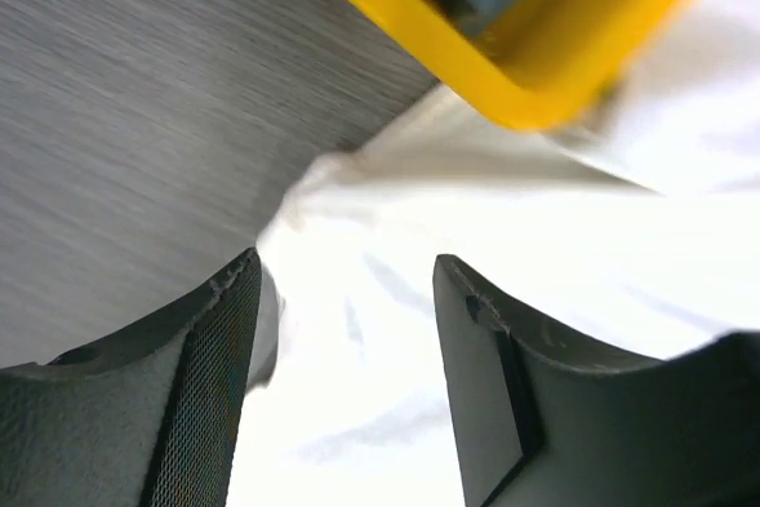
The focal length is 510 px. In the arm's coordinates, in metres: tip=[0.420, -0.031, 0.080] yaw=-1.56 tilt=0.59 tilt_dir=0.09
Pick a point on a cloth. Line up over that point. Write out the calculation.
Cloth: pixel (654, 267)
Spot straight below the gripper: (361, 201)
Offset right in the image ≈ 0.126 m
Offset up in the image ≈ -0.027 m
Image right, in the arm's axes = (cos(yaw), sin(yaw)) = (cos(-1.56), sin(-1.56)) = (0.011, -1.000)
Image up, in the arm's axes = (-sin(yaw), cos(yaw)) = (1.000, 0.011)
Move = offset right * image right + offset up * image up = 0.126 * (0.011, -1.000) + (-0.027) * (1.000, 0.011) = (-0.026, -0.126) m
New position = tip + move = (0.420, -0.031) + (-0.026, -0.126) = (0.394, -0.157) m
Distance to move = sqrt((-0.026)^2 + (-0.126)^2) = 0.129 m
Lined up already (within 0.02 m)? 0.129 >= 0.02, so no
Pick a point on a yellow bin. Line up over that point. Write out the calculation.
Yellow bin: pixel (549, 57)
Spot straight below the gripper: (361, 201)
Offset right in the image ≈ 0.057 m
Offset up in the image ≈ 0.058 m
Image right, in the arm's axes = (cos(yaw), sin(yaw)) = (cos(-1.56), sin(-1.56)) = (0.011, -1.000)
Image up, in the arm's axes = (-sin(yaw), cos(yaw)) = (1.000, 0.011)
Move = offset right * image right + offset up * image up = 0.057 * (0.011, -1.000) + 0.058 * (1.000, 0.011) = (0.059, -0.056) m
New position = tip + move = (0.420, -0.031) + (0.059, -0.056) = (0.479, -0.087) m
Distance to move = sqrt(0.059^2 + (-0.056)^2) = 0.081 m
Lined up already (within 0.02 m)? 0.081 >= 0.02, so no
